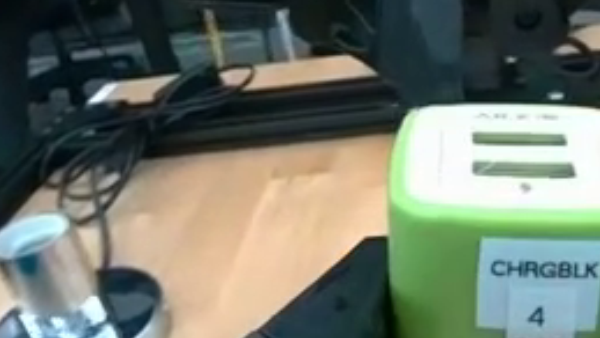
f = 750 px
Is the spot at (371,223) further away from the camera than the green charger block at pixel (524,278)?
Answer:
yep
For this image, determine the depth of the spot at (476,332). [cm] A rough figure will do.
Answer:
9
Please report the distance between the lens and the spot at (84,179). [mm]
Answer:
633
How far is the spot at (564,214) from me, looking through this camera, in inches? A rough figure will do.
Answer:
3
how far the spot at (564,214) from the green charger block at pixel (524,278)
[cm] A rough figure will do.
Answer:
1
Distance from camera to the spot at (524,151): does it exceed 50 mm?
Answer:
yep
